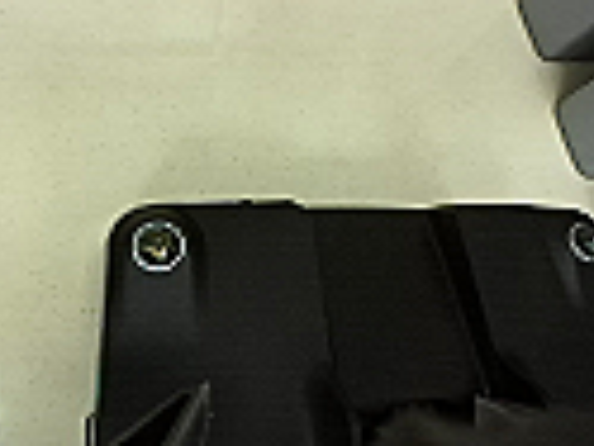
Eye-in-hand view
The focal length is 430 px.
Query: How far away does pixel (x=40, y=111) sit from the point where this was shot in cm? Round it. Return JSON.
Result: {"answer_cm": 75}
Query: Which of the pale floor at pixel (x=49, y=144) and pixel (x=292, y=45) is the camera farther from? Return JSON.
Result: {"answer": "pixel (x=292, y=45)"}
Query: Pick the nearer of pixel (x=159, y=87) and pixel (x=225, y=320). Return JSON.
Result: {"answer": "pixel (x=225, y=320)"}
Query: So how far away from us is pixel (x=548, y=73) in this picture in cm? Round it. Return JSON.
Result: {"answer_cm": 108}
